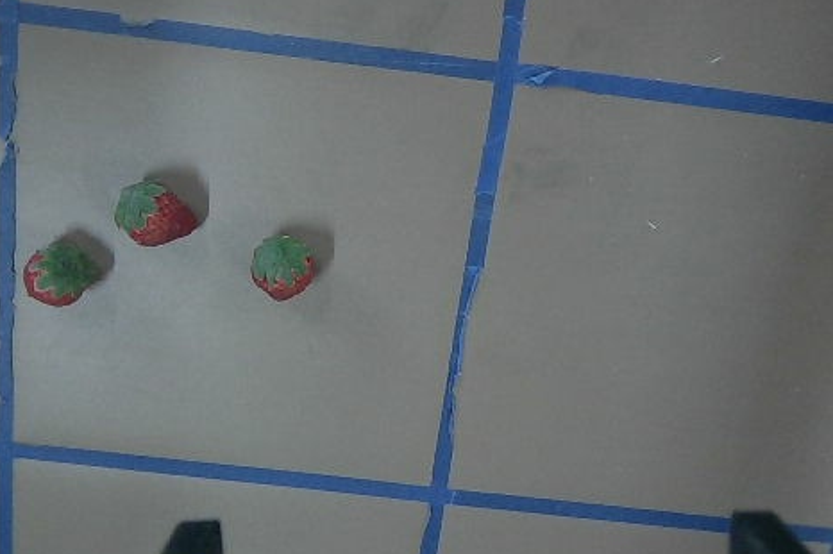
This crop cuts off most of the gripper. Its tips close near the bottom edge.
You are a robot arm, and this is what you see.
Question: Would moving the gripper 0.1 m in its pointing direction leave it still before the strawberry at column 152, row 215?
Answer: yep

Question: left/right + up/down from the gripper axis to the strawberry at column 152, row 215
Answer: left by 136 mm, up by 43 mm

